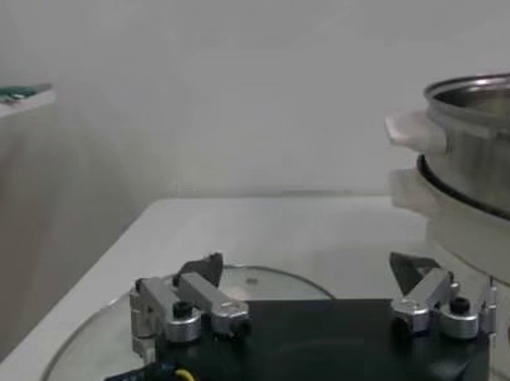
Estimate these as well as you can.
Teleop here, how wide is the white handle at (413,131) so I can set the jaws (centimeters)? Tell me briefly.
Approximately 4.4 cm.

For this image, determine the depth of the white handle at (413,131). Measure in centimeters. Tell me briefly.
Roughly 35.5 cm from the viewpoint.

